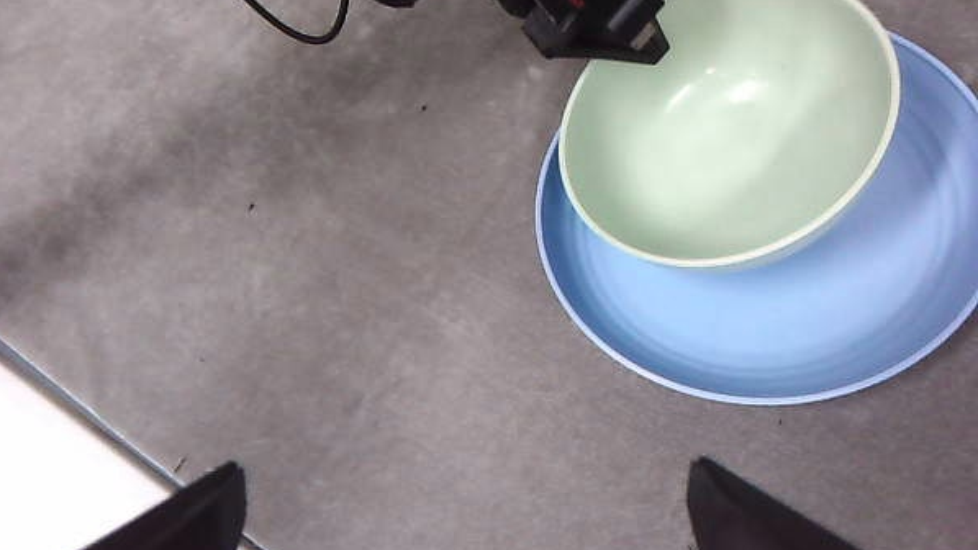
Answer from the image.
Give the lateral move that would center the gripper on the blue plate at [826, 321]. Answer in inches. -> Around 6.2 in right.
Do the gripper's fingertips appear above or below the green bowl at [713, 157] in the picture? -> The gripper's fingertips appear below the green bowl at [713, 157] in the picture.
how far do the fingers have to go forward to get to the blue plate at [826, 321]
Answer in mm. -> 199 mm more.
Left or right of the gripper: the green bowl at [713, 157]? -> From what I can see, right.
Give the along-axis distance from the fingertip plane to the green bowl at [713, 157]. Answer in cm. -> About 25.9 cm along the axis.
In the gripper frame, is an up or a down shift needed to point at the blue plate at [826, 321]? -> The gripper should go down.
